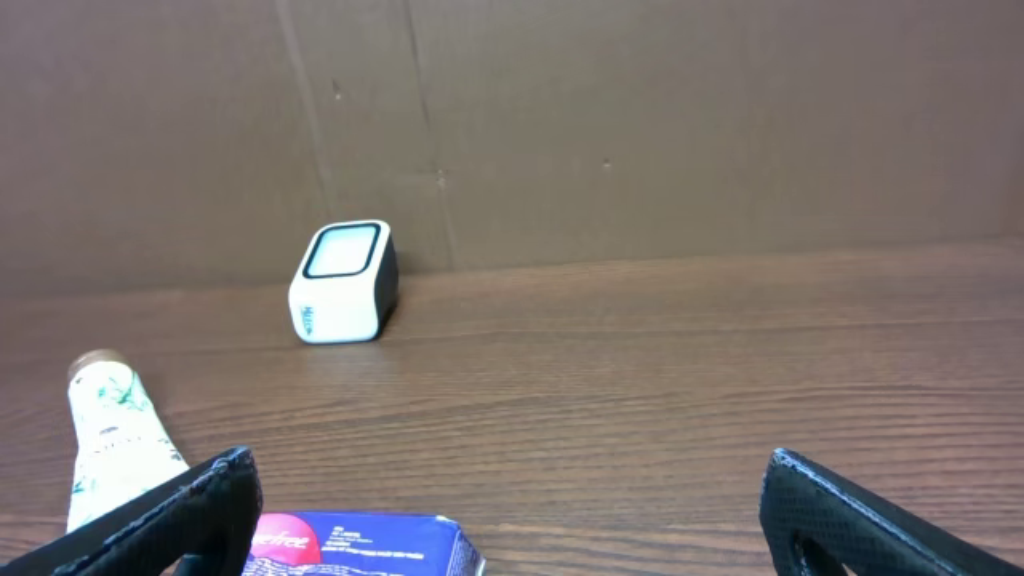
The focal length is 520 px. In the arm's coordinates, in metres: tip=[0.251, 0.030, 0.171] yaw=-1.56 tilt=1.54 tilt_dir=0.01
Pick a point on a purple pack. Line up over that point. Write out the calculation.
Purple pack: pixel (308, 543)
Where the gripper would land: below the picture
Gap right in the picture ~ -0.107 m
Gap up in the picture ~ 0.089 m
Picture right, in the arm's axes = (cos(yaw), sin(yaw)) = (cos(-1.56), sin(-1.56)) = (0.011, -1.000)
Picture up, in the arm's axes = (-sin(yaw), cos(yaw)) = (1.000, 0.011)
Move = gap right * picture right + gap up * picture up = -0.107 * (0.011, -1.000) + 0.089 * (1.000, 0.011) = (0.088, 0.108) m
Goal = tip + move = (0.251, 0.030) + (0.088, 0.108) = (0.339, 0.138) m
Length of the move = sqrt(0.088**2 + 0.108**2) = 0.139 m
Lined up to begin with (within 0.02 m)? 0.139 >= 0.02, so no
